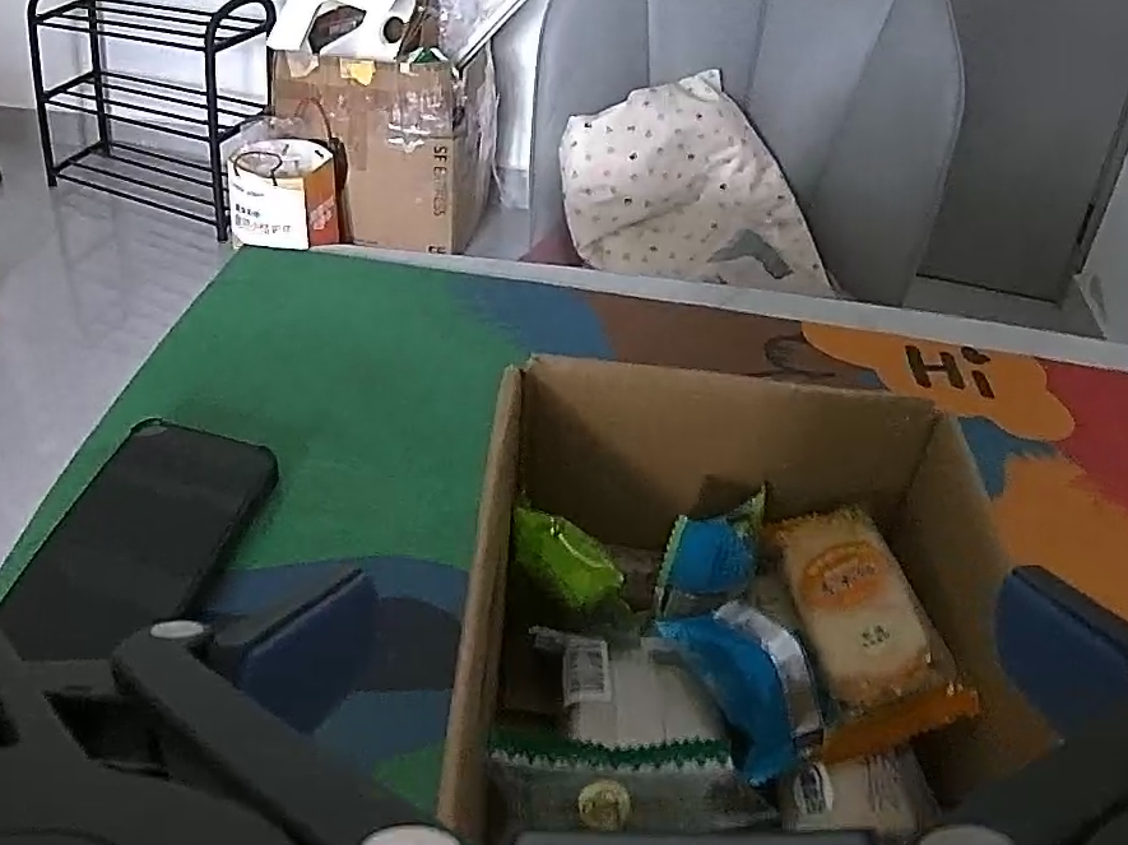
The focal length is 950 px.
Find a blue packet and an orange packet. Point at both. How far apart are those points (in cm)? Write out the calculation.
Blue packet: pixel (744, 674), depth ≈ 27.5 cm
Orange packet: pixel (858, 602), depth ≈ 29.8 cm
Difference in the image plane ≈ 4.1 cm
Depth difference = 29.8 - 27.5 = 2.3 cm
Straight-line distance = √(difference in the image plane² + depth difference²) = √(4.1² + 2.3²) = 4.7 cm
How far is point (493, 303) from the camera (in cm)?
53.5
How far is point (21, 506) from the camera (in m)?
1.22
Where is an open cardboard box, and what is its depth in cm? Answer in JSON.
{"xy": [700, 427], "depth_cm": 33.4}
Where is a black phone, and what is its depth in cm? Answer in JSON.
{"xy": [152, 528], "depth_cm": 33.9}
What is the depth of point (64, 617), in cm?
29.3
